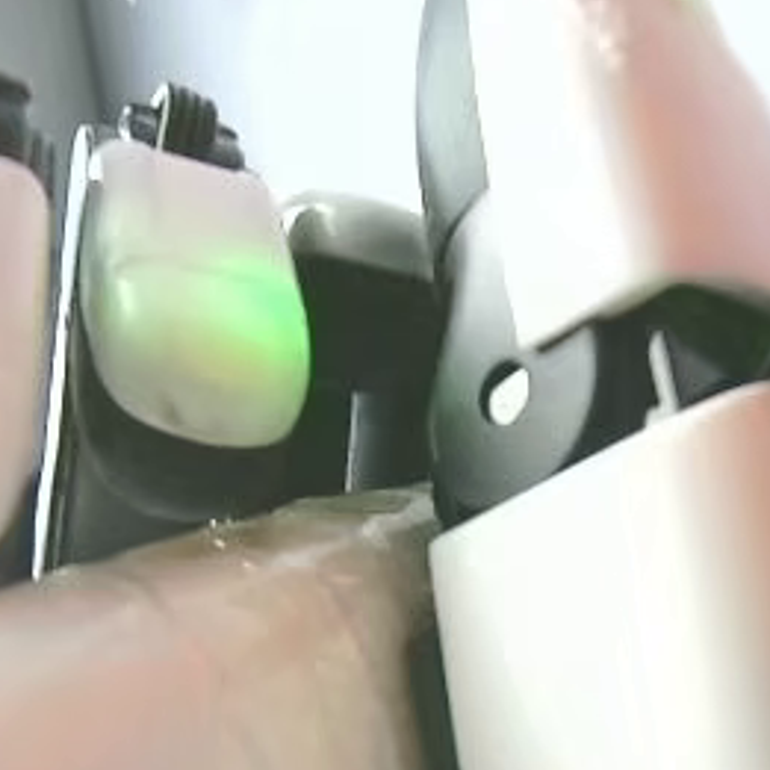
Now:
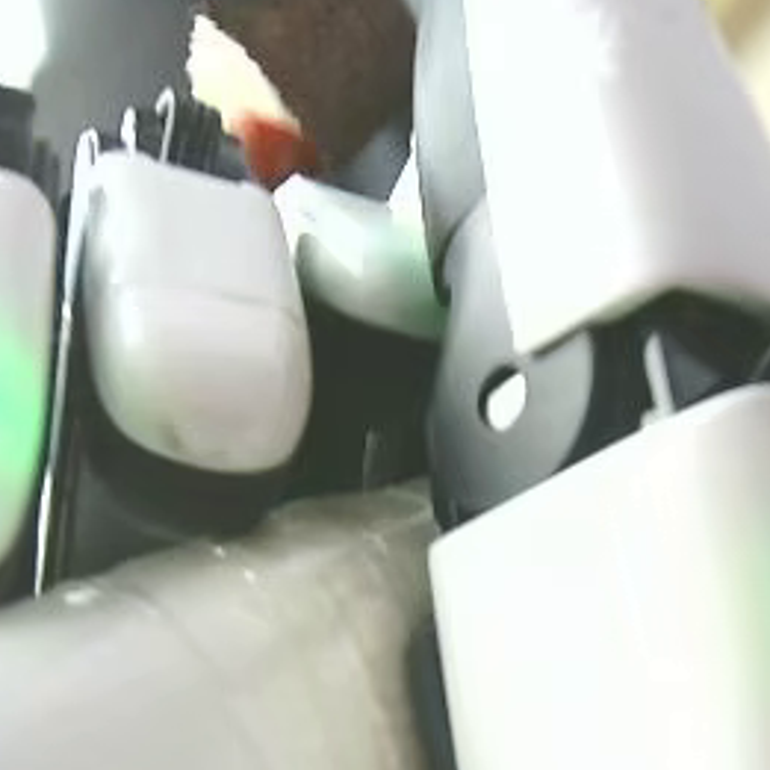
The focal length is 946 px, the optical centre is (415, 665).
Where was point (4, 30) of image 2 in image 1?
out of view
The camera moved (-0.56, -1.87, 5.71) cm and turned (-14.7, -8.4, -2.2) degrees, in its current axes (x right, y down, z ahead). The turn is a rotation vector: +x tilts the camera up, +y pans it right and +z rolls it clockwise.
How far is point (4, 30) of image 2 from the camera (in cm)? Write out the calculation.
In image 1: out of view, so can't triangulate
Estimated depth ≈ 30.4 cm
